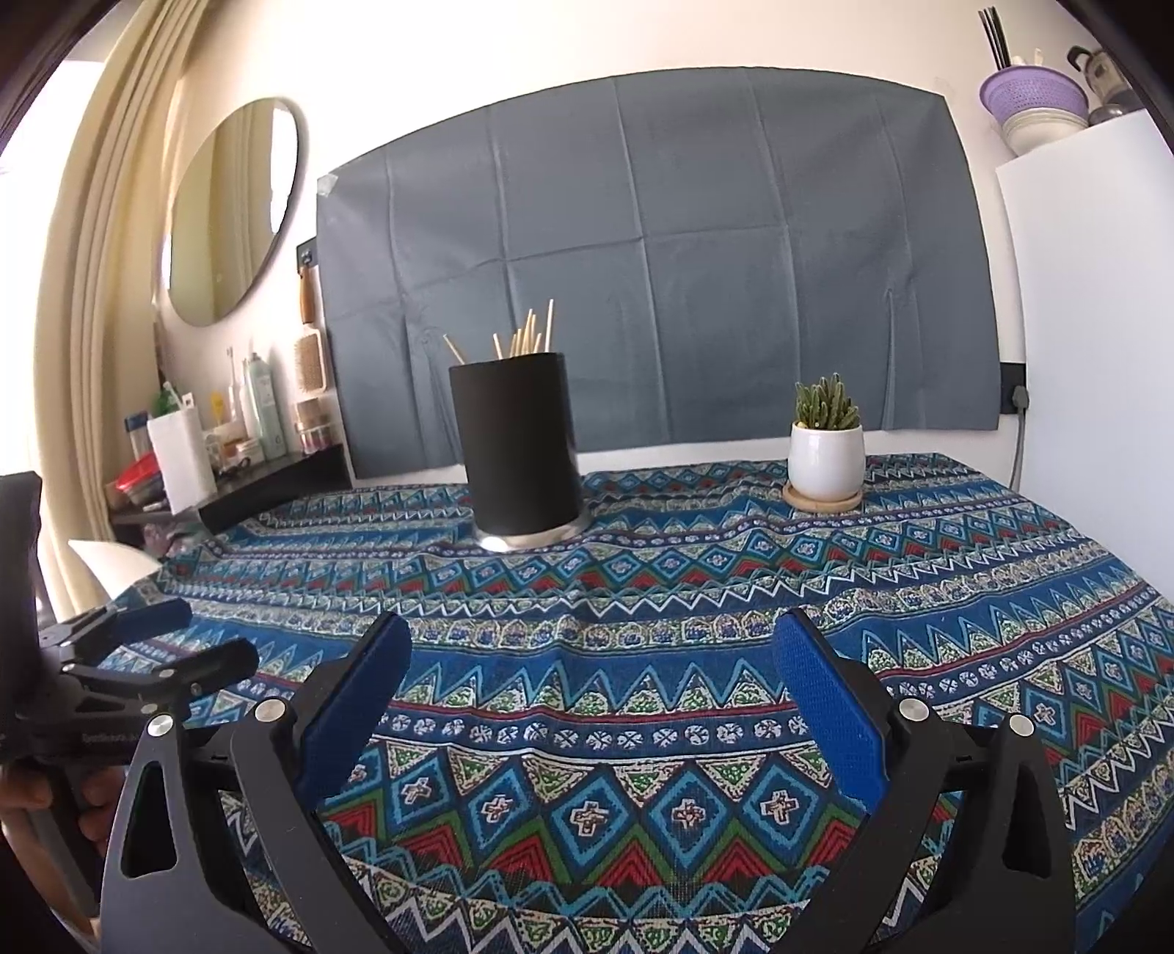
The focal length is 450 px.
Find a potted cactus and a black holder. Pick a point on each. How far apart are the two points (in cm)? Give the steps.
Potted cactus: at (825, 461), depth: about 36.4 cm
Black holder: at (511, 405), depth: about 36.4 cm
Offset across the image: about 27.9 cm
Depth offset = 36.4 - 36.4 = 0.0 cm
Straight-line distance = sqrt(offset across the image^2 + depth offset^2) = sqrt(27.9^2 + 0.0^2) = 27.9 cm
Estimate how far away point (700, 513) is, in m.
0.42
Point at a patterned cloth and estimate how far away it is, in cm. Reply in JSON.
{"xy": [593, 763], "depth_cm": 16.5}
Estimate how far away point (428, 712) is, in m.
0.20
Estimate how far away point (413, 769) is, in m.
0.16
